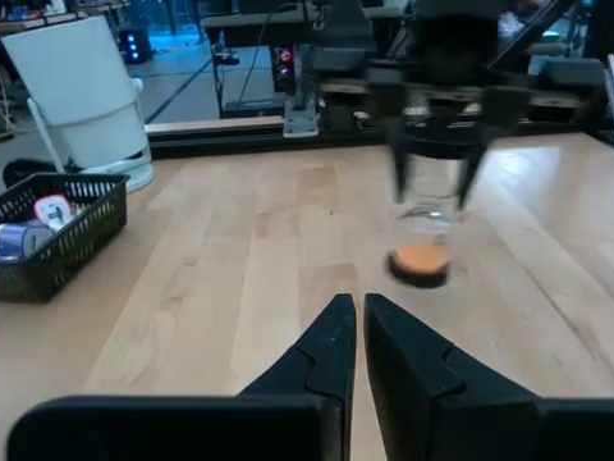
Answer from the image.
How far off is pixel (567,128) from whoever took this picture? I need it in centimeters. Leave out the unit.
59.3
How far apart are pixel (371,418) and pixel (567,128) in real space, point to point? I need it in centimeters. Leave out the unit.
55.9
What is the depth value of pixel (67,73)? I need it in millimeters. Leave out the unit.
424
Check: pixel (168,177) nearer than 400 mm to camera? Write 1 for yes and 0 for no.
0
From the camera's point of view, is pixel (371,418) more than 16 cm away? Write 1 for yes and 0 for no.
1
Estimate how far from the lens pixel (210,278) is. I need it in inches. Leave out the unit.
14.0
